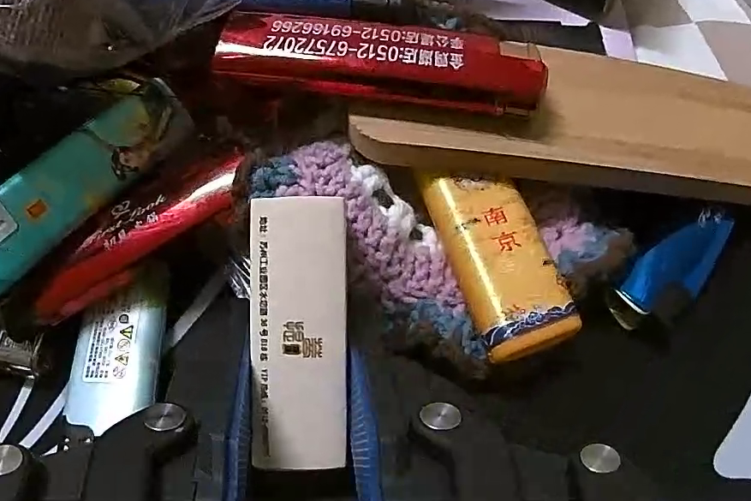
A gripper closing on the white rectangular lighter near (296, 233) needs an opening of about 2cm.
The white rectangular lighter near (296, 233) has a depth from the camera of 10cm.
